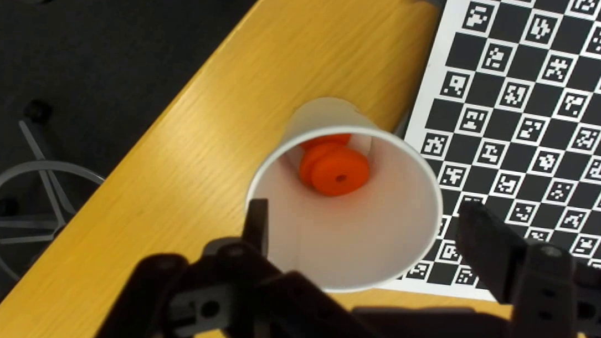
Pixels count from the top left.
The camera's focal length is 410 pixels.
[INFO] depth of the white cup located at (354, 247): 22.4 centimeters
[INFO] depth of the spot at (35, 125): 128.1 centimeters
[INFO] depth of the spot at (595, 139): 27.5 centimeters
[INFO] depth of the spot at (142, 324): 8.8 centimeters
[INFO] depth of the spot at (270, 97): 27.5 centimeters
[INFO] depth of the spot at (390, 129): 28.4 centimeters
